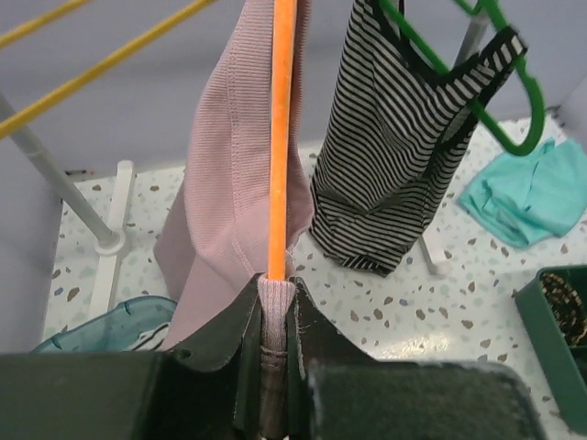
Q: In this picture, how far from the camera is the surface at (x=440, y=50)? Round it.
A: Its depth is about 27 inches.
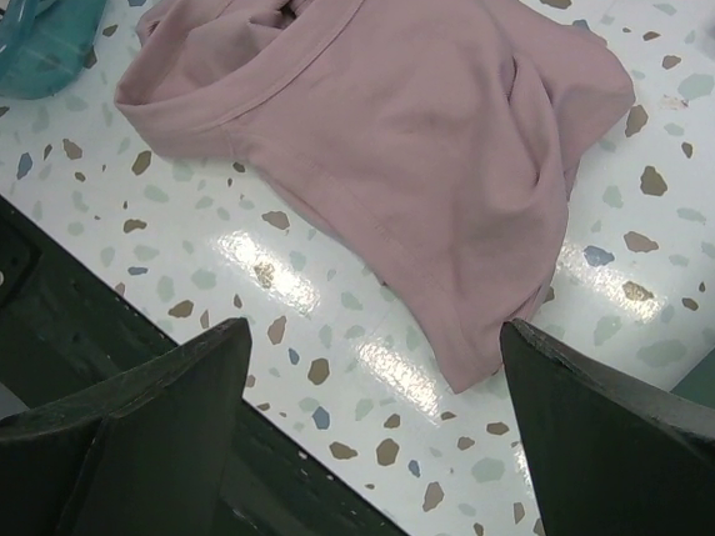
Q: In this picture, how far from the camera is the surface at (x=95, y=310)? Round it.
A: Its depth is about 15 inches.
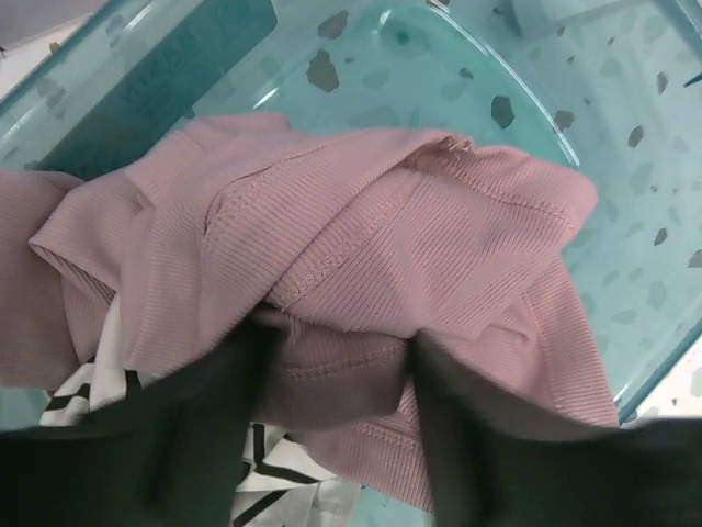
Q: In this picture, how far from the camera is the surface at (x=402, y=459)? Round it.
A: Its depth is about 6 inches.
